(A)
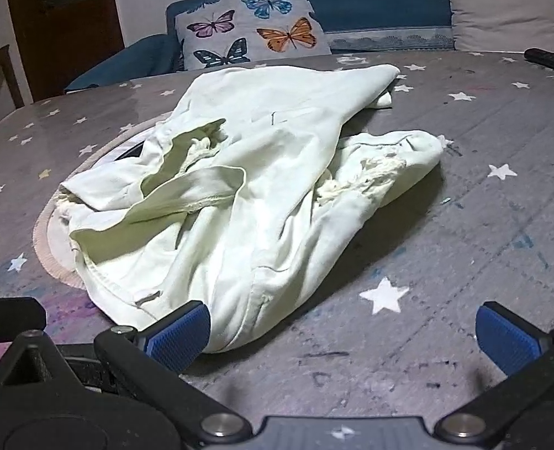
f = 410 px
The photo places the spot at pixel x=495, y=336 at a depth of 0.11 m.
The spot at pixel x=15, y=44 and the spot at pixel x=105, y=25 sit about 0.75 m from each other.
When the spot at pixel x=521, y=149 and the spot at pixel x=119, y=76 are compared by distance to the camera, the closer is the spot at pixel x=521, y=149.
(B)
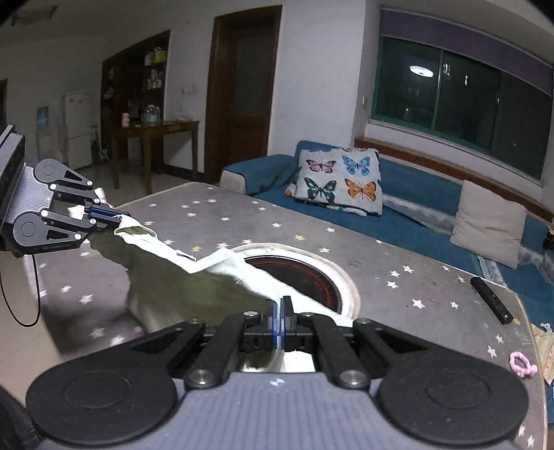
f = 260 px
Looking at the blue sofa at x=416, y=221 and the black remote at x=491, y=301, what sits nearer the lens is the black remote.
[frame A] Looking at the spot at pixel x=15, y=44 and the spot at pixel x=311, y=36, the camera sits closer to the spot at pixel x=311, y=36.
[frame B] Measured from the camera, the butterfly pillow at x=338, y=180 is 1.69 m away.
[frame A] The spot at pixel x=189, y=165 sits 0.34 m from the camera.
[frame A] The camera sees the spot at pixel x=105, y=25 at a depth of 2.11 m.
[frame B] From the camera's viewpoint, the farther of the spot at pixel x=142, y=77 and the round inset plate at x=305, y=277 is the spot at pixel x=142, y=77.
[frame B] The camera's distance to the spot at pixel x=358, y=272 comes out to 0.53 m.
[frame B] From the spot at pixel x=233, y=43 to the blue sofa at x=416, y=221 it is 2.64 m.
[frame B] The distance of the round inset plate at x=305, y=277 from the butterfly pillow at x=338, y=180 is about 1.33 m.
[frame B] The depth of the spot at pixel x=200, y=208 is 0.74 m.
